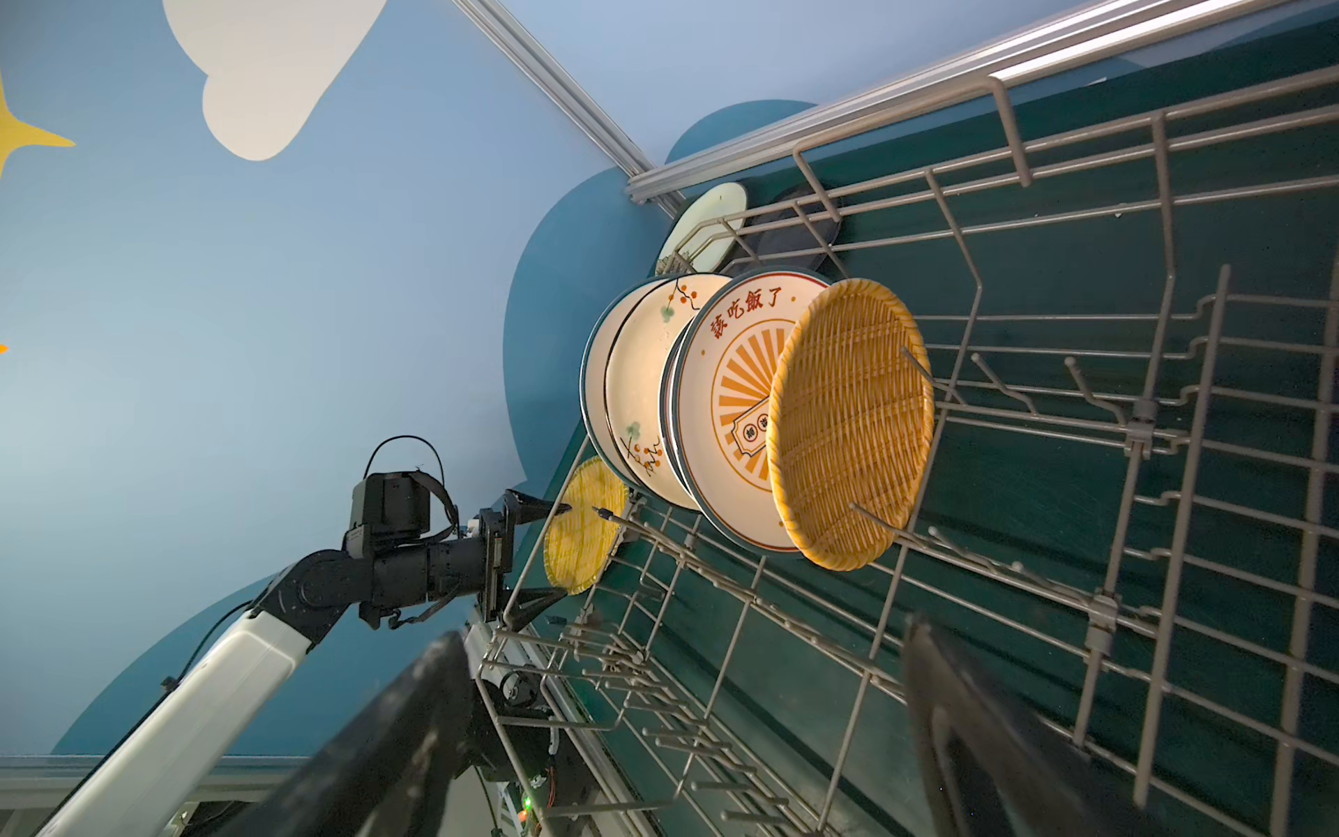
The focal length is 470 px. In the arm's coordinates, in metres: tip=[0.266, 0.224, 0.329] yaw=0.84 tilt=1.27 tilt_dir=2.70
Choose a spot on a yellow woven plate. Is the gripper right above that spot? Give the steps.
Yellow woven plate: at (853, 399)
Spot straight below the gripper: (1024, 740)
Error right in the picture ≈ -0.005 m
Error up in the picture ≈ 0.170 m
Picture right, in the arm's axes = (cos(yaw), sin(yaw)) = (cos(0.84), sin(0.84)) = (0.667, 0.745)
Picture up, in the arm's axes = (-sin(yaw), cos(yaw)) = (-0.745, 0.667)
Move = error right × picture right + error up × picture up = -0.005 × (0.667, 0.745) + 0.170 × (-0.745, 0.667) = (-0.130, 0.110) m
Goal = tip + move = (0.266, 0.224) + (-0.130, 0.110) = (0.136, 0.334) m
Distance to move = √((-0.130)² + 0.110²) = 0.170 m
Lined up (within 0.02 m)? 0.170 ≥ 0.02, so no
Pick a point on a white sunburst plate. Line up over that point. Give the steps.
White sunburst plate: at (718, 385)
Spot straight below the gripper: (1024, 740)
Error right in the picture ≈ -0.079 m
Error up in the picture ≈ 0.195 m
Picture right, in the arm's axes = (cos(yaw), sin(yaw)) = (cos(0.84), sin(0.84)) = (0.667, 0.745)
Picture up, in the arm's axes = (-sin(yaw), cos(yaw)) = (-0.745, 0.667)
Move = error right × picture right + error up × picture up = -0.079 × (0.667, 0.745) + 0.195 × (-0.745, 0.667) = (-0.198, 0.071) m
Goal = tip + move = (0.266, 0.224) + (-0.198, 0.071) = (0.068, 0.295) m
Distance to move = √((-0.198)² + 0.071²) = 0.210 m
Lined up to begin with (within 0.02 m)? 0.210 ≥ 0.02, so no
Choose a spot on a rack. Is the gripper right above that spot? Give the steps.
Rack: at (1197, 423)
Spot straight below the gripper: (1024, 740)
Error right in the picture ≈ 0.136 m
Error up in the picture ≈ 0.109 m
Picture right, in the arm's axes = (cos(yaw), sin(yaw)) = (cos(0.84), sin(0.84)) = (0.667, 0.745)
Picture up, in the arm's axes = (-sin(yaw), cos(yaw)) = (-0.745, 0.667)
Move = error right × picture right + error up × picture up = 0.136 × (0.667, 0.745) + 0.109 × (-0.745, 0.667) = (0.010, 0.174) m
Goal = tip + move = (0.266, 0.224) + (0.010, 0.174) = (0.276, 0.398) m
Distance to move = √(0.010² + 0.174²) = 0.174 m
Lined up (within 0.02 m)? 0.174 ≥ 0.02, so no
